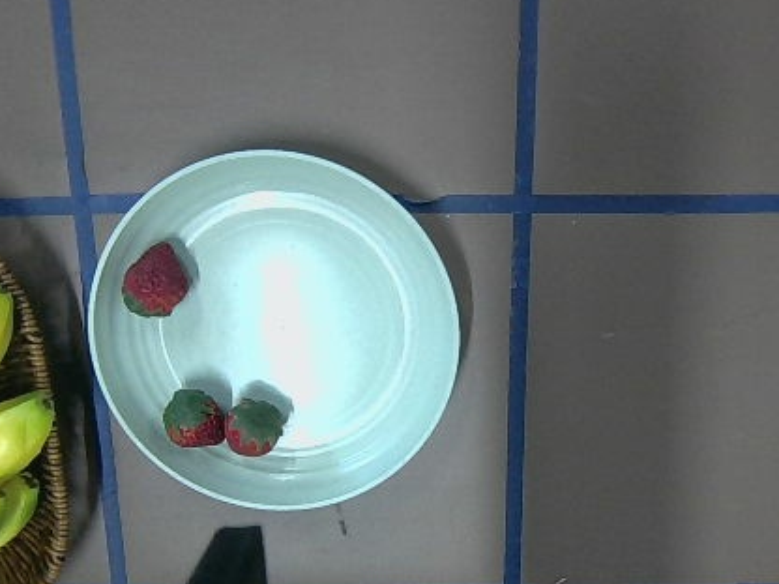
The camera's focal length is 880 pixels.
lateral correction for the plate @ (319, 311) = left
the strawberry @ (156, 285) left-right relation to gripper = left
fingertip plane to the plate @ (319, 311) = 32.2 centimetres
